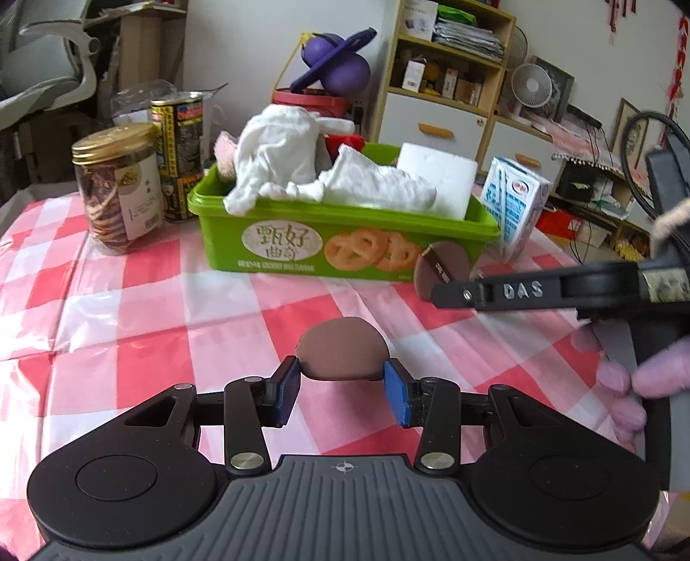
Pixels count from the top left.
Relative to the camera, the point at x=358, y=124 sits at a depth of 43.3 in.
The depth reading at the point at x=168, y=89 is 31.2 in.
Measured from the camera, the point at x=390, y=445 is 6.3 in away.
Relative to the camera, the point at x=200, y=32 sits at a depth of 34.2 in.
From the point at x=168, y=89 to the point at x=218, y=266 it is 38.2 in.
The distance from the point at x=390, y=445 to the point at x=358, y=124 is 46.5 in.
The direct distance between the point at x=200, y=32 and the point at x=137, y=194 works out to 47.3 in.
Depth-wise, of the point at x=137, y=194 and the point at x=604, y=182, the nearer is the point at x=137, y=194.
